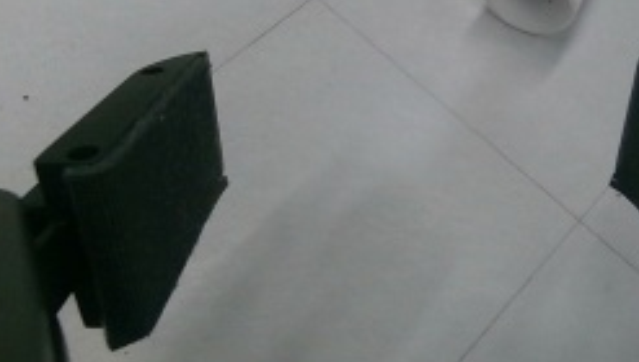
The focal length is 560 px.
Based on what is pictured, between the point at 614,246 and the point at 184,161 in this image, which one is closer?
the point at 184,161

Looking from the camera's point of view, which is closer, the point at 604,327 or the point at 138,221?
the point at 138,221

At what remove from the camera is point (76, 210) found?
7.5 cm

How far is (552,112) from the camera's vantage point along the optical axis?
13.8 centimetres

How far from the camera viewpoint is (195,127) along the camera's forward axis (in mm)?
99

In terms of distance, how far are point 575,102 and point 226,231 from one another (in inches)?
3.68

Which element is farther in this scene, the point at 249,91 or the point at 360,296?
the point at 249,91

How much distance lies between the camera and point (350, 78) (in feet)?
0.483

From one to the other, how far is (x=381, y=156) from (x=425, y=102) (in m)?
0.019

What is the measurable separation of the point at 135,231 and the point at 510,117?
0.097m

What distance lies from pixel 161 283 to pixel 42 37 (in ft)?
0.334

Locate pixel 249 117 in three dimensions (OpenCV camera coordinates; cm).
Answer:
(-1.7, -1.6, 14.5)

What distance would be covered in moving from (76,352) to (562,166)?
0.119 m

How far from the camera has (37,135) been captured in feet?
0.485

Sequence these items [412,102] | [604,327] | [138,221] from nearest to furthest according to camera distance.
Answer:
[138,221] → [604,327] → [412,102]

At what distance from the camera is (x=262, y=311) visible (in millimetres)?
128

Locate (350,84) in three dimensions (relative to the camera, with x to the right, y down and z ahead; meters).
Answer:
(0.008, -0.026, 0.147)

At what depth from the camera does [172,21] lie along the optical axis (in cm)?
15.8

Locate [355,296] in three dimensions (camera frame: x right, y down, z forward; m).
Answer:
(0.008, 0.026, 0.127)

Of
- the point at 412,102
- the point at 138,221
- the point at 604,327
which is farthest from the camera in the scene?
the point at 412,102

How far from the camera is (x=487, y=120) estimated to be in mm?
140

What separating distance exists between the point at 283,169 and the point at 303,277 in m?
0.027

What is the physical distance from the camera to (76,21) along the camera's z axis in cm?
16.0
